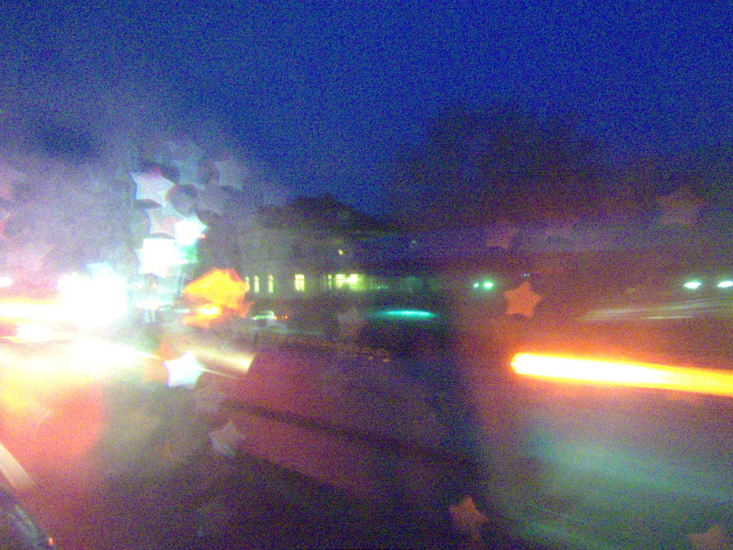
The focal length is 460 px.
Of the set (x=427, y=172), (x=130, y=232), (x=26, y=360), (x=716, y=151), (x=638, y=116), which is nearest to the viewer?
(x=716, y=151)

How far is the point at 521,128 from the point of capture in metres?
2.00

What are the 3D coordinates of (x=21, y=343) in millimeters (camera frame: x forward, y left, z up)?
(8587, 6449, -1239)

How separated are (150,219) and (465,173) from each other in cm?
3336

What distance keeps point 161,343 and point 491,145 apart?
1147 cm

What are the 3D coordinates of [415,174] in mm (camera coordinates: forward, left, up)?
(2508, -269, 538)

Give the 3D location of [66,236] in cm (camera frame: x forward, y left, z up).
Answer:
(922, 604, 75)

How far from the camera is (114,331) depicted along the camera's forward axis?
9.62m

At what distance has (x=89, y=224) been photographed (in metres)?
9.32

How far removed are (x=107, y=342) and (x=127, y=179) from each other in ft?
82.2

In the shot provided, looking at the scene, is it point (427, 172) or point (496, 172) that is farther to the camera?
point (427, 172)

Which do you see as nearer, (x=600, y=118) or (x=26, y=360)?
(x=600, y=118)

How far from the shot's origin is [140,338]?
12.8 meters

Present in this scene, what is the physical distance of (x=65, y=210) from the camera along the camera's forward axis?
9118 mm

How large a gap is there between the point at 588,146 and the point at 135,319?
44.1 feet

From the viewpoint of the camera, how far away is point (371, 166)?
252cm

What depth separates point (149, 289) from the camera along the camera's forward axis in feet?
229

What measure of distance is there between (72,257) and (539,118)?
32.5 feet

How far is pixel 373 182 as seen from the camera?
99.8 inches

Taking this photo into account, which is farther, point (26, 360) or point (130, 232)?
point (130, 232)

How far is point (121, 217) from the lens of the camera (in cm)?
3065

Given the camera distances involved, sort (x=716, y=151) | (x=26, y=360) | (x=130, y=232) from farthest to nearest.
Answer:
(x=130, y=232), (x=26, y=360), (x=716, y=151)

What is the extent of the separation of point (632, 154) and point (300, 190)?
65.4 inches
